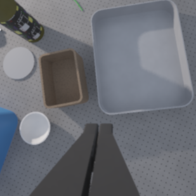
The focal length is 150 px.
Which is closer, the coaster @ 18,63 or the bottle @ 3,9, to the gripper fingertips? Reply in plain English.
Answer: It would be the bottle.
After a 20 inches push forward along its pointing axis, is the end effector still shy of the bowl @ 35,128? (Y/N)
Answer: N
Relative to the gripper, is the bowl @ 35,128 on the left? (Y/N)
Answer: Y
